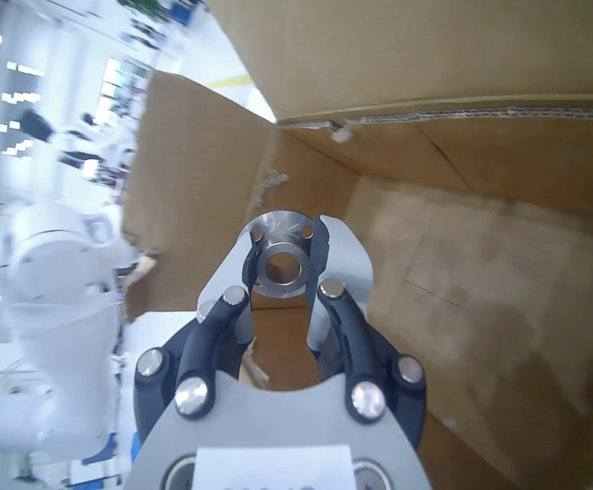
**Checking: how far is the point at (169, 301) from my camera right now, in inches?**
9.7in

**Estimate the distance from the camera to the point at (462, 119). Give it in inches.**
4.4in

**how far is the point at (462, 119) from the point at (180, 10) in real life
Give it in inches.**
248.0in

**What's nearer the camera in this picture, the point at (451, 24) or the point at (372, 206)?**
the point at (451, 24)

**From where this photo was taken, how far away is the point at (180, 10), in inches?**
155.5in

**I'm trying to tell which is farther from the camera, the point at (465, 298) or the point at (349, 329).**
the point at (465, 298)

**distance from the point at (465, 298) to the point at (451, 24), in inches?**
8.6in

